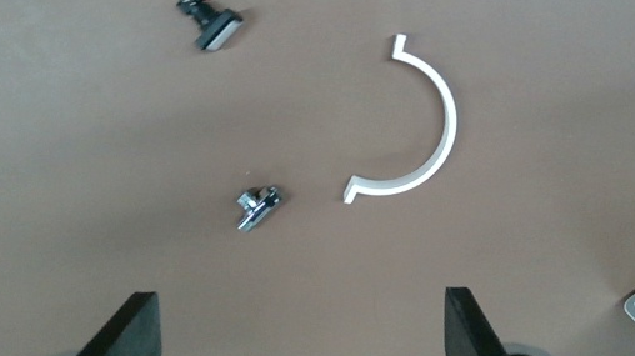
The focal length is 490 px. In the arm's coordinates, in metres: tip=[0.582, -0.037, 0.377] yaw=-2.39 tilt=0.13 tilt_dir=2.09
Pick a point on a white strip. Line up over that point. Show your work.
White strip: at (358, 186)
Where the gripper would land: (335, 101)
Offset right in the picture ≈ 0.023 m
Offset up in the picture ≈ -0.093 m
Picture right, in the arm's axes = (cos(yaw), sin(yaw)) = (cos(-2.39), sin(-2.39)) = (-0.731, -0.683)
Picture up, in the arm's axes = (-sin(yaw), cos(yaw)) = (0.683, -0.731)
Move = offset right × picture right + offset up × picture up = 0.023 × (-0.731, -0.683) + (-0.093) × (0.683, -0.731) = (-0.080, 0.052) m
Goal = tip + move = (0.582, -0.037) + (-0.080, 0.052) = (0.502, 0.015) m
Length of the move = √((-0.080)² + 0.052²) = 0.095 m
Already lined up (within 0.02 m)? 0.095 ≥ 0.02, so no
